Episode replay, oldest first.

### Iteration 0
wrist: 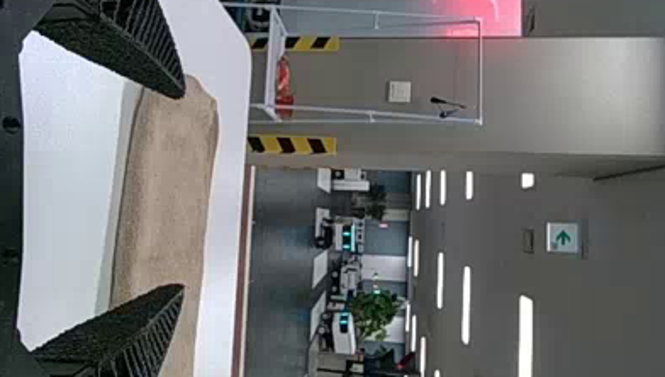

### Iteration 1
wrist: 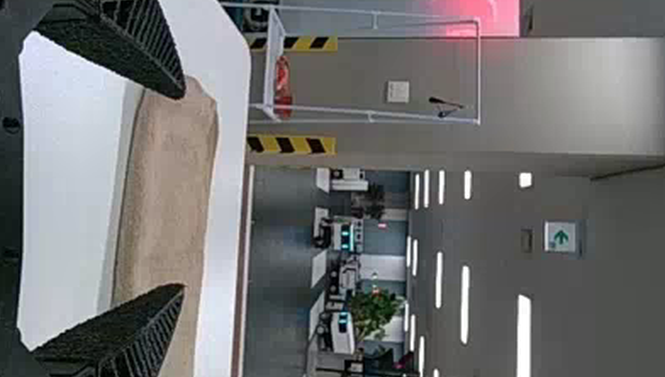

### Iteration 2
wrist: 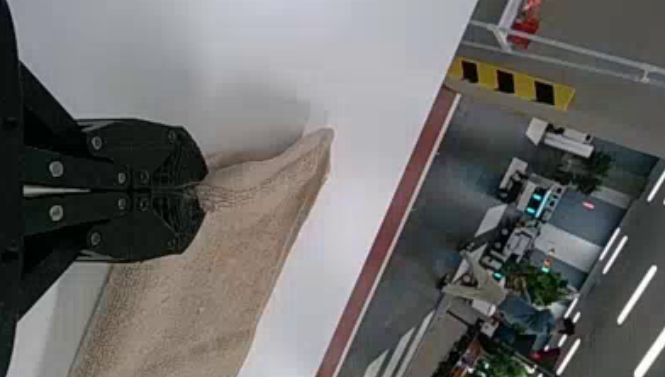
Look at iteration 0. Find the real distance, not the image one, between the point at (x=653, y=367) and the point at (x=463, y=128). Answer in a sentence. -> The distance of the point at (x=653, y=367) from the point at (x=463, y=128) is about 1.80 meters.

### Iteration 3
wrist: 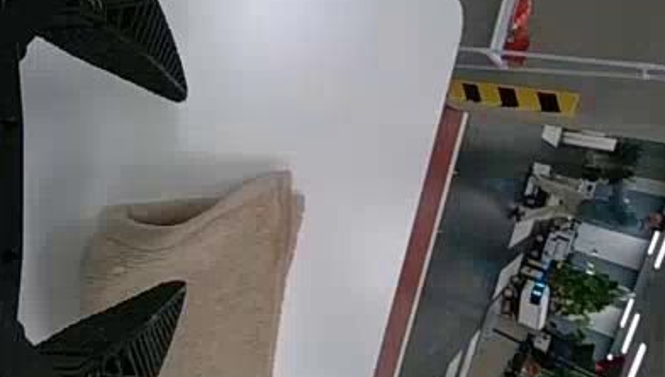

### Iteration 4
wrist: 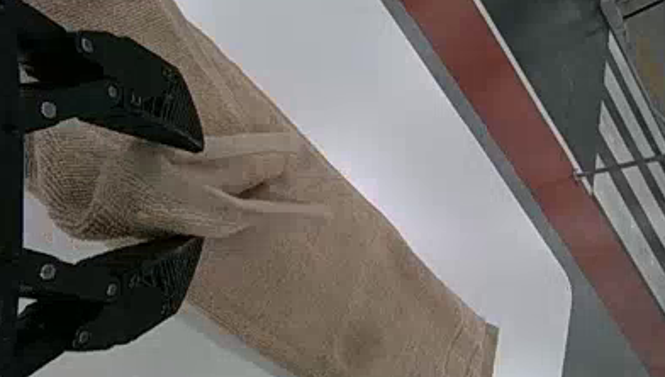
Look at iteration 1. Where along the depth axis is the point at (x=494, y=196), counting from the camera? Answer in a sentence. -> The camera is separated from the point at (x=494, y=196) by 5.02 meters.
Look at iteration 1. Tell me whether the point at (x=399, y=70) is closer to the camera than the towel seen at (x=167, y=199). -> No
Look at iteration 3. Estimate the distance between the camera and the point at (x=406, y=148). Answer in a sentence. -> The picture puts the point at (x=406, y=148) at a depth of 0.47 meters.
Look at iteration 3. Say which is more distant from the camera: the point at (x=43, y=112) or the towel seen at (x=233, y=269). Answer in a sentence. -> Comparing the towel seen at (x=233, y=269) and the point at (x=43, y=112), the more distant object is the towel seen at (x=233, y=269).
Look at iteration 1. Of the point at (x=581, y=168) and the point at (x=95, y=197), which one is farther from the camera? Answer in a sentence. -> Measured from the camera, the farther of the point at (x=95, y=197) and the point at (x=581, y=168) is the point at (x=581, y=168).
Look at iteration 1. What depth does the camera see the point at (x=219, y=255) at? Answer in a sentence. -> The estimated depth of the point at (x=219, y=255) from the camera is 0.56 meters.
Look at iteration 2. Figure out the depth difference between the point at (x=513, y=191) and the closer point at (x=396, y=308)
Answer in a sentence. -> Along the optical axis, the point at (x=513, y=191) is offset behind the point at (x=396, y=308) by 2.24 meters.
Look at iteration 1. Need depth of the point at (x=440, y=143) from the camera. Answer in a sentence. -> Relative to the camera, the point at (x=440, y=143) sits at a depth of 2.11 meters.
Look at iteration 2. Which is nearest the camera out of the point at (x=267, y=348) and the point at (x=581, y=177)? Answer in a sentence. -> Looking at the point at (x=267, y=348) and the point at (x=581, y=177), the camera sits closer to the point at (x=267, y=348).
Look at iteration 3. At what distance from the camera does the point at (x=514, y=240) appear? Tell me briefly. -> The point at (x=514, y=240) is at a depth of 6.32 meters.
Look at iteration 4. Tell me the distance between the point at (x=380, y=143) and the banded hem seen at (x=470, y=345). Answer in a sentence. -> Going straight from the point at (x=380, y=143) to the banded hem seen at (x=470, y=345) covers 0.25 meters.
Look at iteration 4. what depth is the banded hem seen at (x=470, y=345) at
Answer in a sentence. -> The z-distance from the camera to the banded hem seen at (x=470, y=345) is 0.41 meters.
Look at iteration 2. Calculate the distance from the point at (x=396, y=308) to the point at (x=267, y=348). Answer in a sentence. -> The point at (x=396, y=308) and the point at (x=267, y=348) are 4.08 meters apart.
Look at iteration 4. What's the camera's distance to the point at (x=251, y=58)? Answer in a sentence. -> The point at (x=251, y=58) has a depth from the camera of 0.34 meters.
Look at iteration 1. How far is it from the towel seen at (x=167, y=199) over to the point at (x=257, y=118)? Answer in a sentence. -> The distance separating the towel seen at (x=167, y=199) and the point at (x=257, y=118) is roughly 1.86 meters.
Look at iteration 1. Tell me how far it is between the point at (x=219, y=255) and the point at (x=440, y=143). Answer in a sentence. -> The direct distance between the point at (x=219, y=255) and the point at (x=440, y=143) works out to 1.78 meters.
